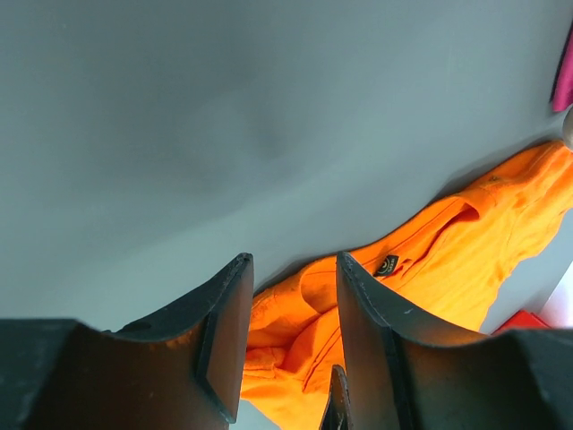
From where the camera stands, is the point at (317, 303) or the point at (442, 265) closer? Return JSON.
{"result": "point at (317, 303)"}
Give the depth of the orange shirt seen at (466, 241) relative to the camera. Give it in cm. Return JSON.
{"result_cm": 32.0}
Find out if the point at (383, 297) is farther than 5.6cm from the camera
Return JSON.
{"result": true}
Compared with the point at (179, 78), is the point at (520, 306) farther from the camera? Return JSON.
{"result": true}
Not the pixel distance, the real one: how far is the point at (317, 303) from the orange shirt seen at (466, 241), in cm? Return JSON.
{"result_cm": 16.8}
